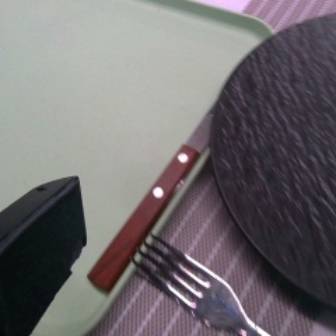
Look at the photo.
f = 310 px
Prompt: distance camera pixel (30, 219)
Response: 7.1 centimetres, roughly.

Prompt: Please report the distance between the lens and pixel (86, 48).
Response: About 28.1 centimetres from the camera.

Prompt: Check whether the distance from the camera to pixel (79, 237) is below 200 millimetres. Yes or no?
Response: yes

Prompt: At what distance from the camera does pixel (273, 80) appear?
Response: Roughly 19.8 centimetres.

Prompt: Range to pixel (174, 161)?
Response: Roughly 20.6 centimetres.

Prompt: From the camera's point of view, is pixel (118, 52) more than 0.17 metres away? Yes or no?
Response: yes

